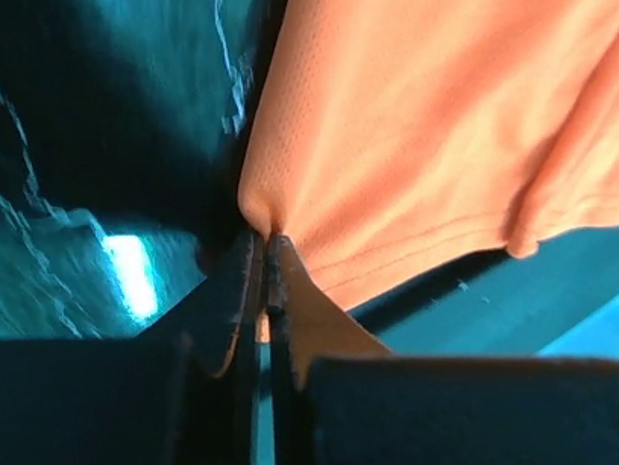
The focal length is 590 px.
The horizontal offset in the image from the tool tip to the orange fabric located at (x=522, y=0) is 6.8 cm to the right.
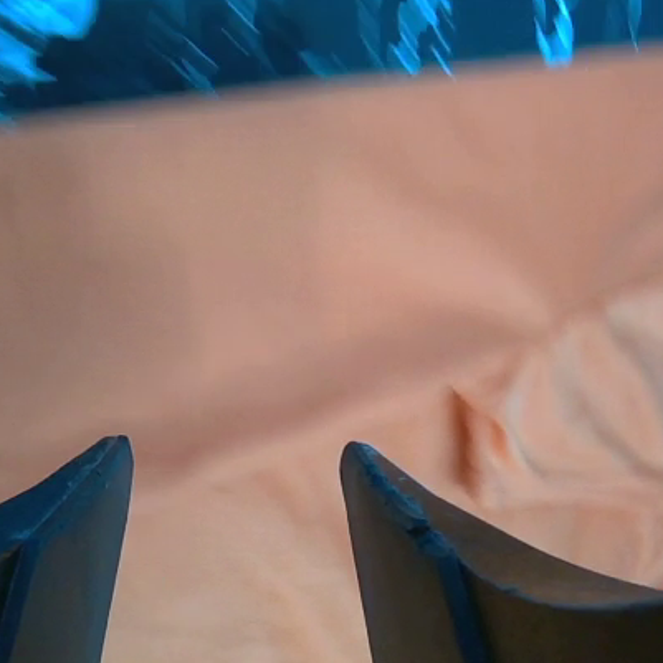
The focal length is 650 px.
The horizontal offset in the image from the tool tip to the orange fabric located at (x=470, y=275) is 8.9 cm to the right.
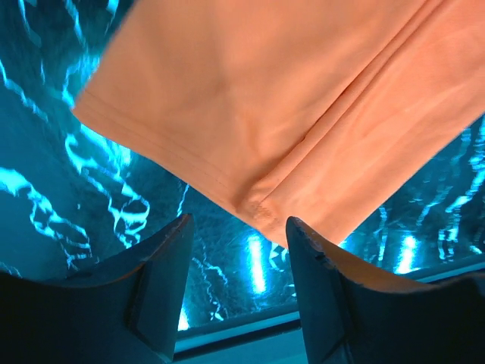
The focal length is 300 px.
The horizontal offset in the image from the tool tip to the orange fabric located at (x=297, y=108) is 3.5 cm to the right.
